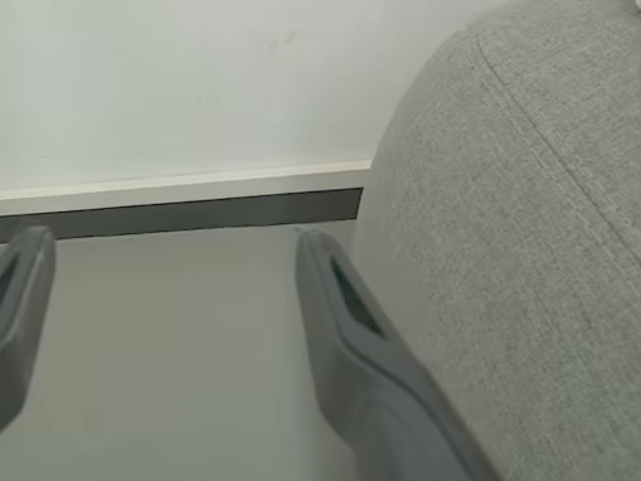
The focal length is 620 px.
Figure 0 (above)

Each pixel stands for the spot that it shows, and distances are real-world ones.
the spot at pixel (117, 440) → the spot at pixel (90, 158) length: 0.272 meters.
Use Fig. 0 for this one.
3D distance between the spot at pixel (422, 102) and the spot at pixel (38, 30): 0.365 meters.
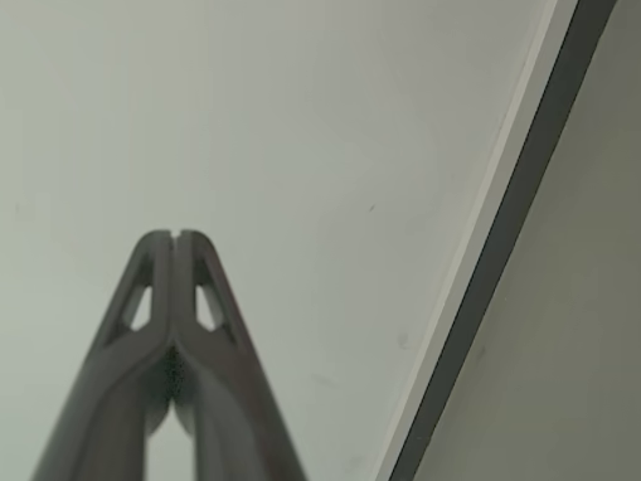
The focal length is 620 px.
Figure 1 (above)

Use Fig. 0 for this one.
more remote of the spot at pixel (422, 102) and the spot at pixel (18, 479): The spot at pixel (18, 479).
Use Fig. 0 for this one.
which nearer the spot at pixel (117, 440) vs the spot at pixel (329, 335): The spot at pixel (329, 335).
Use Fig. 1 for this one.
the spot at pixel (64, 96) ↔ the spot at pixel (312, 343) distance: 0.463 meters.
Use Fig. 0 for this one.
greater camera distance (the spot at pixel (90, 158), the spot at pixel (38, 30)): The spot at pixel (90, 158).
